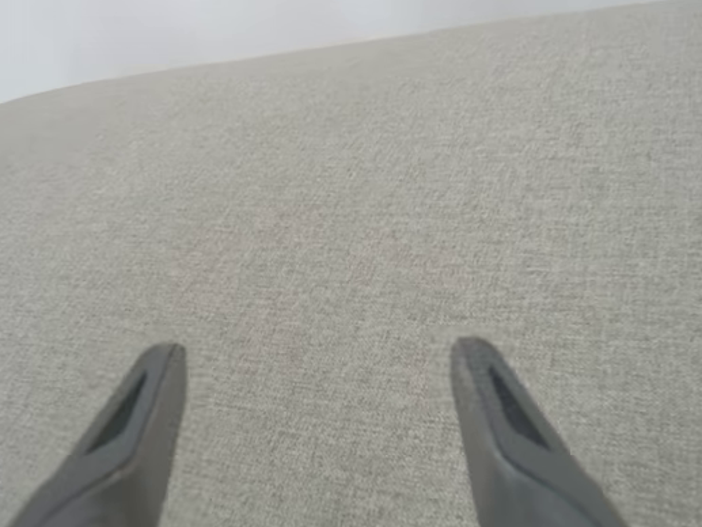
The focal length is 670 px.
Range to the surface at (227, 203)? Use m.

The camera is 0.285 m from the surface at (227, 203).

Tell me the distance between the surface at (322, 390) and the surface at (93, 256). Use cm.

My estimate is 14.6 cm.

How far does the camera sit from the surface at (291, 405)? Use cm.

18.9 cm, roughly.

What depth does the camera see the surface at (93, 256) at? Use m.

0.286 m or so.

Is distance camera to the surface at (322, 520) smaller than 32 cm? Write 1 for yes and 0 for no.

1

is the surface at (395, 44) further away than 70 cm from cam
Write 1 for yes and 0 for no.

0

